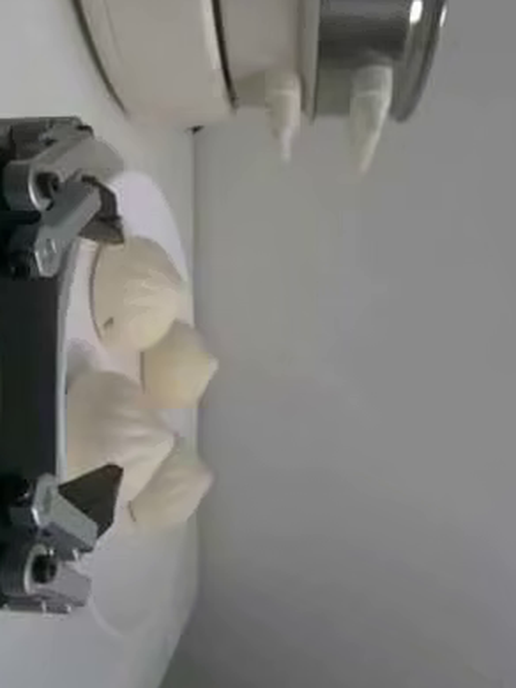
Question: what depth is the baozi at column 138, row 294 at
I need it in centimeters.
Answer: ~37.5 centimetres

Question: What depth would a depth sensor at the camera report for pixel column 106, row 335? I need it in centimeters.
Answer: ~38.8 centimetres

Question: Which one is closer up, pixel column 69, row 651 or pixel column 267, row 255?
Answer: Pixel column 69, row 651

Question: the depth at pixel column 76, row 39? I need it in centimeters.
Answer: ~37.8 centimetres

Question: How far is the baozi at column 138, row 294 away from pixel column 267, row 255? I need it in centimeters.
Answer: ~35.7 centimetres

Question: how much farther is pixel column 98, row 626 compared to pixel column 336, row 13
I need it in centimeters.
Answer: ~6.9 centimetres

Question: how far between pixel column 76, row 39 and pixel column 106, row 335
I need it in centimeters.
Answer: ~19.9 centimetres

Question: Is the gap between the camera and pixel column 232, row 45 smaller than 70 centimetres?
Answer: Yes

